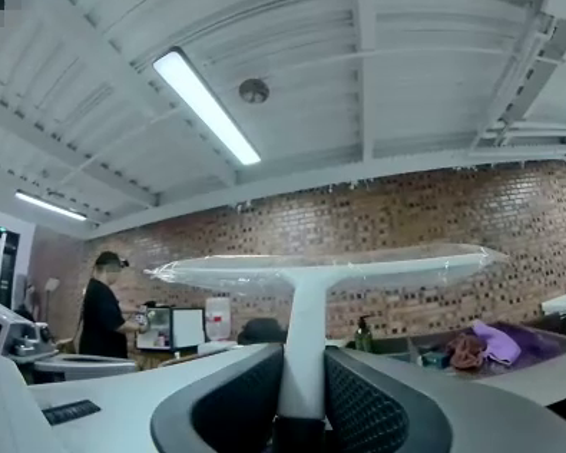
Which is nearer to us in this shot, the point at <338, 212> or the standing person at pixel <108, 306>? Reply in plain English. The closer one is the standing person at pixel <108, 306>.
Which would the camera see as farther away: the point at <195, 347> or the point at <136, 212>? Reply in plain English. The point at <136, 212> is the more distant one.
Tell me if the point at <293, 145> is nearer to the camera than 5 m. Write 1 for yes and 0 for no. 1
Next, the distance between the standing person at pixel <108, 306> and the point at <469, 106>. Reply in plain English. I get 5.19 m.
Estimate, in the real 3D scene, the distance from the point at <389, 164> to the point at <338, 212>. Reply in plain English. It comes to 1.11 m.
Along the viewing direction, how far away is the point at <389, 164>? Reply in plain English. Close to 3.07 m.
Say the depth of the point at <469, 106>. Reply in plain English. It's 2.30 m away.
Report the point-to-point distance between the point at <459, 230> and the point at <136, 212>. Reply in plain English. About 6.29 m apart.
